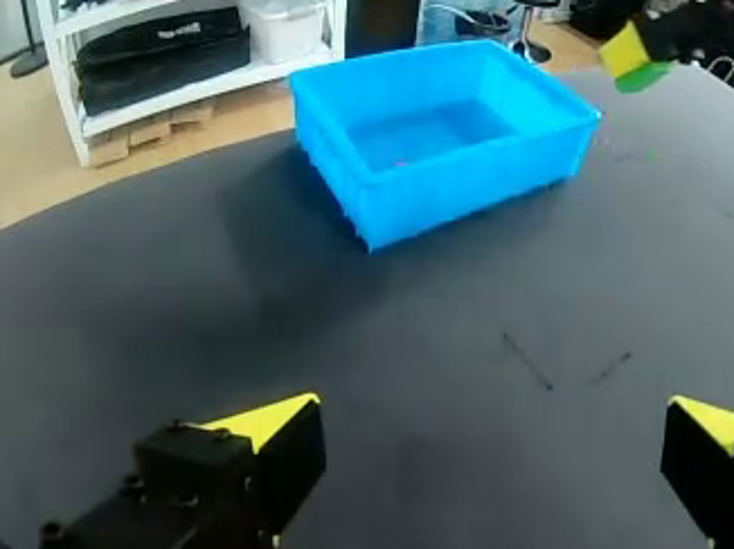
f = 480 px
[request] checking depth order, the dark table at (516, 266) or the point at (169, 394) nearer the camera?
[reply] The point at (169, 394).
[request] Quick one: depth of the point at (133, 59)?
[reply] 1.484 metres or so.
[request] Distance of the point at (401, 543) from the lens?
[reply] Its depth is about 0.219 metres.
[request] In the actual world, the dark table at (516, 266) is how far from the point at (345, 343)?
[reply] It's about 0.139 metres.
